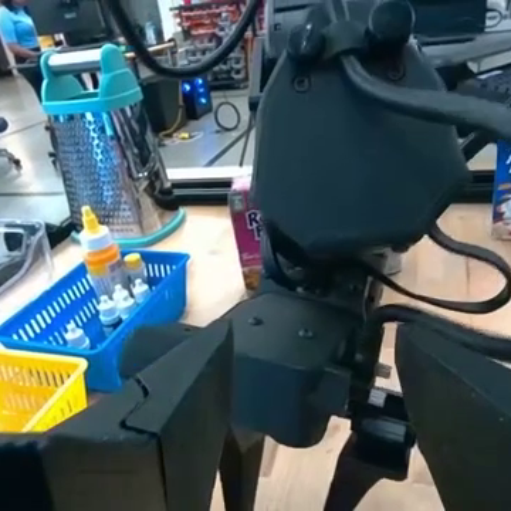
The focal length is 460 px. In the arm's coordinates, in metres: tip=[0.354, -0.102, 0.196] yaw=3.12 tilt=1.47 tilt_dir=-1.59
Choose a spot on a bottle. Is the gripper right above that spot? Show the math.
Bottle: pixel (97, 243)
Spot straight below the gripper: below the image
Error right in the image: about -0.176 m
Error up in the image: about 0.293 m
Image right, in the arm's axes = (cos(yaw), sin(yaw)) = (cos(3.12), sin(3.12)) = (-1.000, 0.022)
Image up, in the arm's axes = (-sin(yaw), cos(yaw)) = (-0.022, -1.000)
Move = error right * image right + error up * image up = -0.176 * (-1.000, 0.022) + 0.293 * (-0.022, -1.000) = (0.170, -0.297) m
New position = tip + move = (0.354, -0.102) + (0.170, -0.297) = (0.524, -0.399) m
Distance to move = sqrt(0.170^2 + (-0.297)^2) = 0.342 m
Lined up (within 0.02 m)? 0.342 >= 0.02, so no
